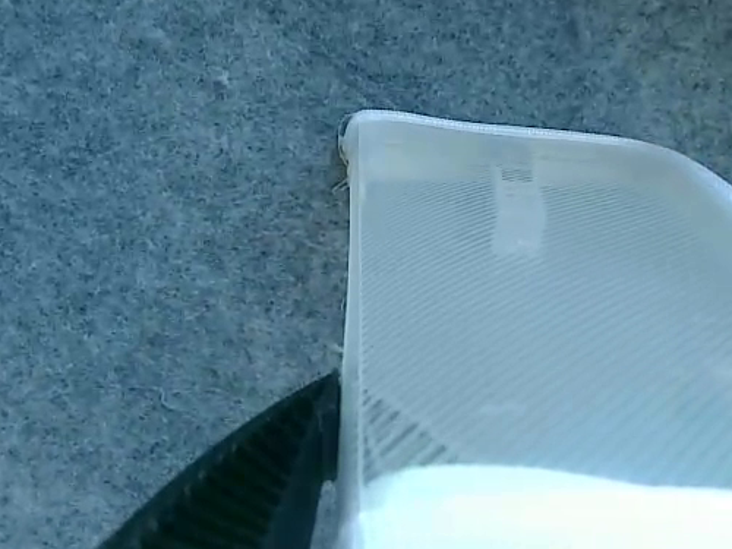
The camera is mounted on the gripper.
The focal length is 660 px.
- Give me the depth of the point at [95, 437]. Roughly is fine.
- 27 cm
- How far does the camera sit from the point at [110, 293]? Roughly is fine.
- 27 cm
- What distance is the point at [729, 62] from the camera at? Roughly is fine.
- 29 cm
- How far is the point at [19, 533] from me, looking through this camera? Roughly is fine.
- 27 cm
